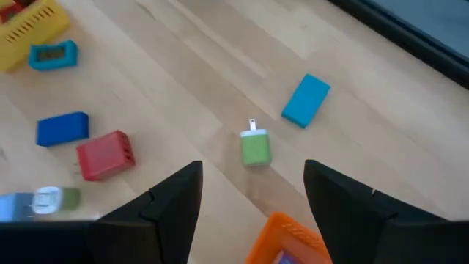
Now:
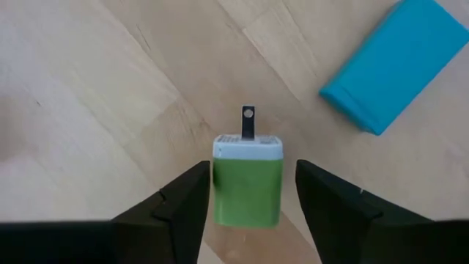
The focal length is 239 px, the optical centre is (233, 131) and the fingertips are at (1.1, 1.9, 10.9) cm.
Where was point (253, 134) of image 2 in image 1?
[255, 128]
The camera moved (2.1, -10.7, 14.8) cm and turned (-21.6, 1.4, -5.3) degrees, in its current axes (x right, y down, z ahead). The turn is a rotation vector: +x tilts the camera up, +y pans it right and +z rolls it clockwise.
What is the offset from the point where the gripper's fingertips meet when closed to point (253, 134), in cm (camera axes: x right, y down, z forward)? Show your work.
Match in image 1: (255, 128)
Lens distortion: small
Without the rotation = (255, 128) rotated by (21.6, -1.4, 5.3) degrees = (255, 35)
Parallax in y = 35 - 134 = -99 px
Pixels from centre = 35 - 131 = -96 px
Depth = (focal length · move down - pixels from centre · move ahead) / parallax = (239 · (-10.7) - (-96) · 14.8) / (-99) = (-2557.3 - (-1420.8)) / (-99) = -1136.5 / (-99) = 11.5 cm
Right of the camera = (x - centre x) · depth / focal length = (253 - 233) · 11.5 / 239 = 1.0 cm
Down from the camera = (y - centre y) · depth / focal length = (134 - 131) · 11.5 / 239 = 0.1 cm
Offset = (right, down, depth) - fingertips = (1.0, 0.1, 11.5) - (1.1, 1.9, 10.9) = (-0.1, -1.8, 0.6) cm
Between the fingers? maybe
